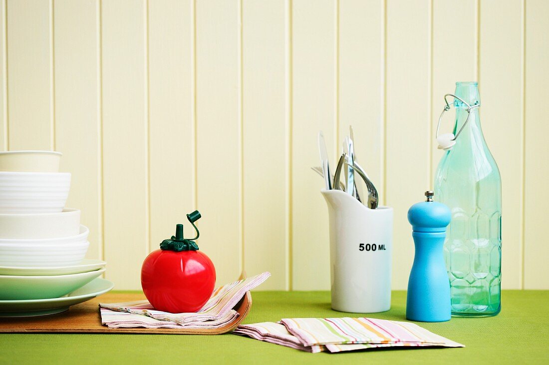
[request] How far back from the lens is the white ceramic jug? No need to be exact.
[reply] 114cm
[request] Is it more than 200cm from the camera to the green glass bottle? (Y/N)
[reply] N
[request] Where along the depth axis is the folded striped napkin at (343,333), counting from the camera? No need to be exact.
[reply] 99cm
[request] How long would a straight line from the folded striped napkin at (343,333) to the green glass bottle at (471,212) be? No need to be exact.
[reply] 28cm
[request] please estimate depth for the striped napkin under tomato at (196,319)
No need to be exact.
[reply] 106cm
[request] Which one is closer to the lens, pixel (358,290) or pixel (399,167), in this image?
[reply] pixel (358,290)
[request] For this image, is the red tomato-shaped sauce dispenser less than 60cm away from the camera? (Y/N)
[reply] N
[request] Let me know the depth of pixel (417,305). No need to be exact.
[reply] 110cm
